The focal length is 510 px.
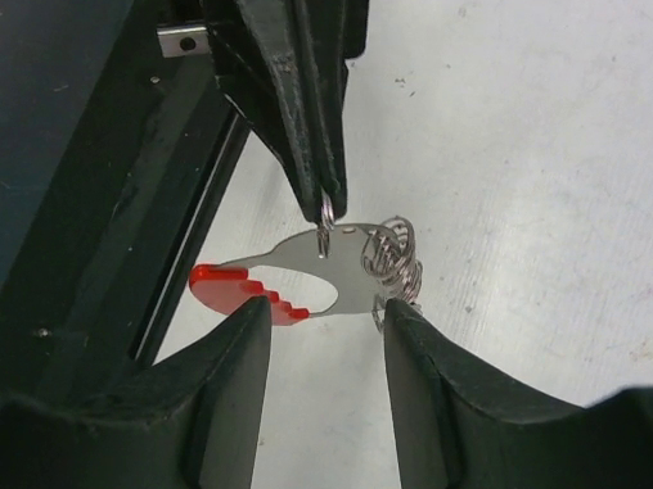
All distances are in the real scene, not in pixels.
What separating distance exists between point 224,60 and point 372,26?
0.994 ft

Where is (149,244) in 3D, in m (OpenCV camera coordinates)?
(-0.152, 0.000, 0.437)

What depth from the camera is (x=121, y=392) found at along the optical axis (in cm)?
8.1

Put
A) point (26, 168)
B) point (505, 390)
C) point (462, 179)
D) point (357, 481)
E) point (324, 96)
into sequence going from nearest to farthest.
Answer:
point (505, 390) < point (324, 96) < point (357, 481) < point (462, 179) < point (26, 168)

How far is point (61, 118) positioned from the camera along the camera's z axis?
0.473 metres

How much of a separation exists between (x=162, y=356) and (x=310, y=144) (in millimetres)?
322

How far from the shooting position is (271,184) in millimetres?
432

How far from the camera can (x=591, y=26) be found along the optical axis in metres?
0.418

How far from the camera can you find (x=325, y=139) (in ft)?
0.476

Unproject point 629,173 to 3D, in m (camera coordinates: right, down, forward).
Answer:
(0.238, -0.056, 0.390)

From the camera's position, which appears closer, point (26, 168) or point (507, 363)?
point (507, 363)

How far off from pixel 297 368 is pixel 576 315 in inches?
8.53

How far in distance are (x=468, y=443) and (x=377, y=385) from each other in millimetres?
336

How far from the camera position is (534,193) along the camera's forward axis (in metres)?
0.398

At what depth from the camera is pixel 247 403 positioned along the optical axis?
116mm

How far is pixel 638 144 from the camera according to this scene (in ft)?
1.291

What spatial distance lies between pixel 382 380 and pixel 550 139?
23.5cm

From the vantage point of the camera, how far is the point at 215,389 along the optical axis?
3.31 inches

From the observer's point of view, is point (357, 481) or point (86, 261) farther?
point (86, 261)

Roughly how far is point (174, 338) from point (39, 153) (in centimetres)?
22.0

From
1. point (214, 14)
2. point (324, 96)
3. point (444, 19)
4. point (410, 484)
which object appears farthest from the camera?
point (444, 19)

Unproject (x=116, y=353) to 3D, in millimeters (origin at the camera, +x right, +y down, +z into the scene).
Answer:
(-175, 91, 423)
